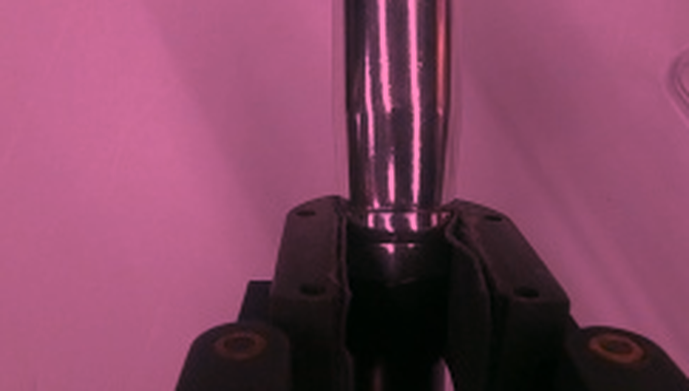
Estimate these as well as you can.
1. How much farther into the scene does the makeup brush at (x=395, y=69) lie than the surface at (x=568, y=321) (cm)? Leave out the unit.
2.2
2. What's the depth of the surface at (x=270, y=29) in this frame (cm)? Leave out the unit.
17.2
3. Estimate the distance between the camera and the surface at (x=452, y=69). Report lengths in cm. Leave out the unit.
10.1
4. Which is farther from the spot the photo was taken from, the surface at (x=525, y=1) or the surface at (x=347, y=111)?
surface at (x=525, y=1)
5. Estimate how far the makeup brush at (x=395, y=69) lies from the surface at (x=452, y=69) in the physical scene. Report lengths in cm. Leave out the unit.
1.0
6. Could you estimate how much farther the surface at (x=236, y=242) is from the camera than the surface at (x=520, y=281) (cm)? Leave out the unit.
7.9
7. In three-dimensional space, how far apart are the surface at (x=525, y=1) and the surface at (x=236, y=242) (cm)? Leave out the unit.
10.2
